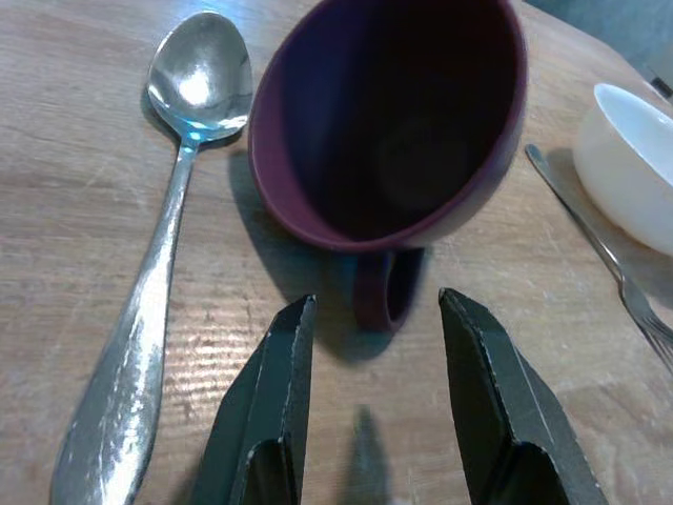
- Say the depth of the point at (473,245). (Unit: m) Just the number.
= 0.206
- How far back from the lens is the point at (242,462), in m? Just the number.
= 0.061
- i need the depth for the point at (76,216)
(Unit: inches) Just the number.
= 5.0
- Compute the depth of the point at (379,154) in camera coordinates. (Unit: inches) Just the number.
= 7.0
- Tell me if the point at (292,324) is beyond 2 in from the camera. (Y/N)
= Y
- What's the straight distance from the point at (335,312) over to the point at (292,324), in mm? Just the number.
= 56
